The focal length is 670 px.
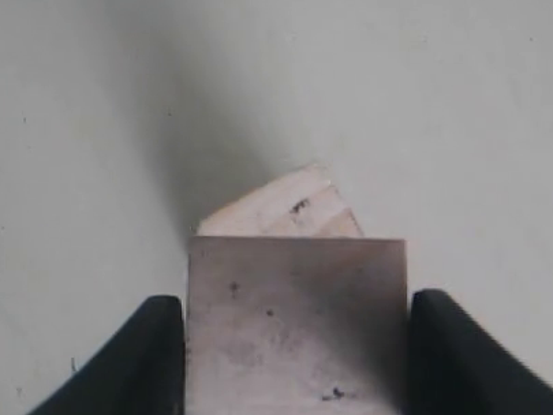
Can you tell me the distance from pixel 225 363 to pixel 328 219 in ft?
0.393

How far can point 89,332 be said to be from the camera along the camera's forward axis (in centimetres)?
41.2

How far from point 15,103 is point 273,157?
0.177 m

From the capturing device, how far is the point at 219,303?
0.375 ft

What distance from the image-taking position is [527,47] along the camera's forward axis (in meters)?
0.452

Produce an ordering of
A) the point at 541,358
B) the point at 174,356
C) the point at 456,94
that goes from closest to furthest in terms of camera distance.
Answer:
the point at 174,356, the point at 541,358, the point at 456,94

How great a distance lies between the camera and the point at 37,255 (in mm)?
425

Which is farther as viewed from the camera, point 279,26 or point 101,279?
point 279,26

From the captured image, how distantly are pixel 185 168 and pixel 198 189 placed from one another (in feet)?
0.055

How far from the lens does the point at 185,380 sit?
0.377 feet

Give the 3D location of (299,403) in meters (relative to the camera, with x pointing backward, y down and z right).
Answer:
(-0.104, 0.029, 0.004)

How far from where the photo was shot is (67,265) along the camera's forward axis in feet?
1.387

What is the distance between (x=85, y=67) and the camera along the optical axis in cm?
45.6

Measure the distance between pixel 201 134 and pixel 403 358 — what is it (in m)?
0.342

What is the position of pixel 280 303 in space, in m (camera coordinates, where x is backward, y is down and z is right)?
(-0.113, 0.016, 0.001)

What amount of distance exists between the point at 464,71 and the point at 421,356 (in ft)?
1.228

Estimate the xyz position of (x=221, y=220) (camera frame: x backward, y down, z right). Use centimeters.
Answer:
(-23.0, 0.4, -1.9)

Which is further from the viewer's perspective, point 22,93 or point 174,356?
point 22,93

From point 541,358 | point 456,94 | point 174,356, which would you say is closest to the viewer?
point 174,356

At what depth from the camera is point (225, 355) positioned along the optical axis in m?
0.114

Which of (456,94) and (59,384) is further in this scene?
(456,94)

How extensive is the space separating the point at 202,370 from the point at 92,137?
355 mm

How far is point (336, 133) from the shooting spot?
1.441 ft
